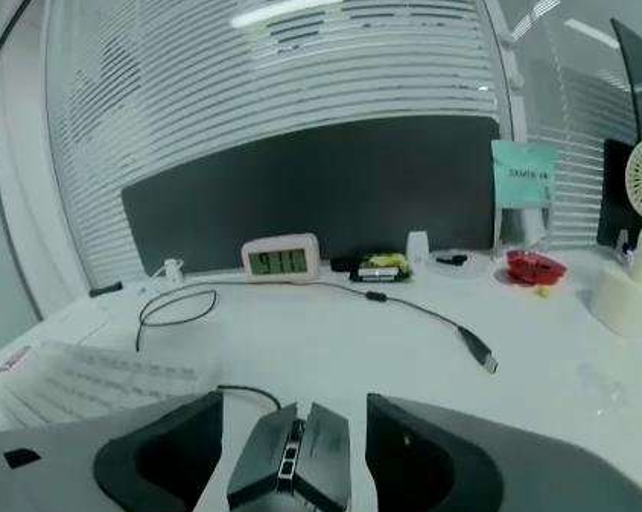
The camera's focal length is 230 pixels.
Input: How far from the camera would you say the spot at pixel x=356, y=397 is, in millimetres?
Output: 163 mm.
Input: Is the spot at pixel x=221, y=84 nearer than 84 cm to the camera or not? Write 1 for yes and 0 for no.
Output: 1
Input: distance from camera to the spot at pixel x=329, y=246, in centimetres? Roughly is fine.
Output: 44 cm.
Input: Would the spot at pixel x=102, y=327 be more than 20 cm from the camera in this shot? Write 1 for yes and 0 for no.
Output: 1
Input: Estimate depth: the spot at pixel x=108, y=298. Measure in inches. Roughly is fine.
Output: 17 in.
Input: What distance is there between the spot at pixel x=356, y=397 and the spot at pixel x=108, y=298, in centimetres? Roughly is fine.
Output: 64 cm.
